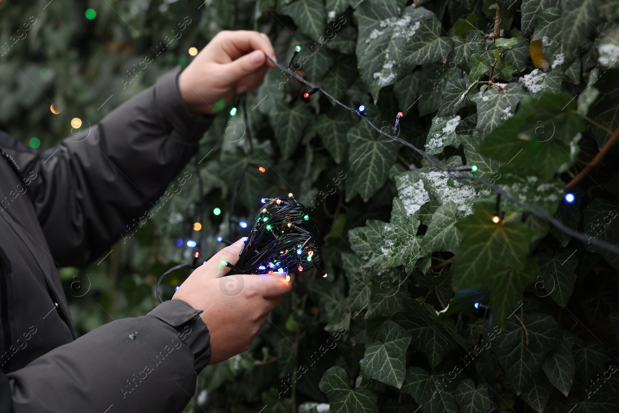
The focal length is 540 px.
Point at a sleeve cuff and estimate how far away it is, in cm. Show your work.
Position in the image: (187, 329)
Edge pixels: (166, 301), (210, 360)
Apparent size = √((210 - 166)² + (360 - 301)²) = 74 px
Real size ≈ 8.1 cm
Distance from the camera = focal length · real size / apparent size = 540 · 8.1 / 74 = 59.1 cm
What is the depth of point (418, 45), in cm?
67.1
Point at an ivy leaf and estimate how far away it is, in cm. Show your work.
Position in the image: (535, 135)
Edge pixels: (481, 153), (577, 114)
Apparent size = √((577 - 481)² + (153 - 114)²) = 104 px
Real size ≈ 9.1 cm
Distance from the camera = focal length · real size / apparent size = 540 · 9.1 / 104 = 47.2 cm
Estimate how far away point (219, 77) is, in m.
0.815
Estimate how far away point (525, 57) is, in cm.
59.5
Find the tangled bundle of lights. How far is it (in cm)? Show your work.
Position in the image: (280, 239)
Edge pixels: (231, 273), (312, 216)
Apparent size = √((312 - 231)² + (273 - 216)²) = 99 px
Real size ≈ 11.4 cm
Distance from the camera = focal length · real size / apparent size = 540 · 11.4 / 99 = 62.2 cm
